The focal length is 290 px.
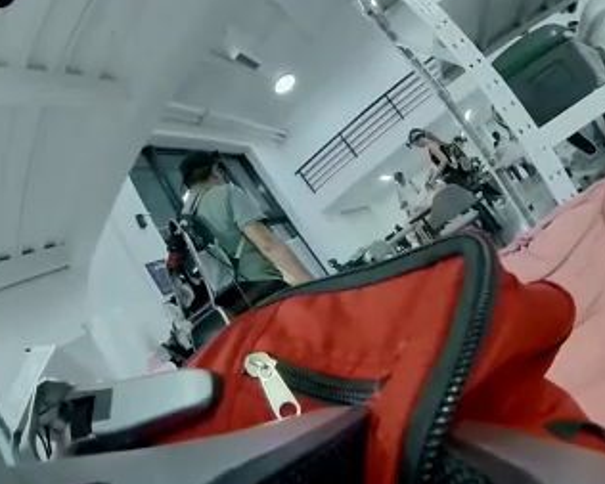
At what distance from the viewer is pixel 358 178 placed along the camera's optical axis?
6.29 m

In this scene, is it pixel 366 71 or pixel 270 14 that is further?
pixel 366 71

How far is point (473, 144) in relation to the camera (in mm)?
971

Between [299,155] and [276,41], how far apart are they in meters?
2.56

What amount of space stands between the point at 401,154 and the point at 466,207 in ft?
12.99

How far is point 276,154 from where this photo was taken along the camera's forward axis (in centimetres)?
694.9

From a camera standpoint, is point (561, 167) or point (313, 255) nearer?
point (561, 167)

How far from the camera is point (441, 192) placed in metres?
2.18

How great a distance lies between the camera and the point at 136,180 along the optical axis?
4.53 m

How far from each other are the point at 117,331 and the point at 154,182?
2864 millimetres

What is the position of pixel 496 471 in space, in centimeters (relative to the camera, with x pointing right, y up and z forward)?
(4.6, -5.8, 4.8)

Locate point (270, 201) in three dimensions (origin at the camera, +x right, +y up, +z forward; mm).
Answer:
(-704, 885, 6534)

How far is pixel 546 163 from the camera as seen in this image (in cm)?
45.2

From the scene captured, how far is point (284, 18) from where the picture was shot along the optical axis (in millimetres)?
4548

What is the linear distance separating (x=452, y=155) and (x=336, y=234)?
3864 millimetres

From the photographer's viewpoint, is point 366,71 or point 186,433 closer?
point 186,433

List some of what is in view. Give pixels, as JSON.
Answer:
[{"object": "black mesh strip", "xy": [420, 435]}, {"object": "red backpack", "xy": [355, 341]}]

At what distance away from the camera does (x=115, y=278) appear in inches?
118.00
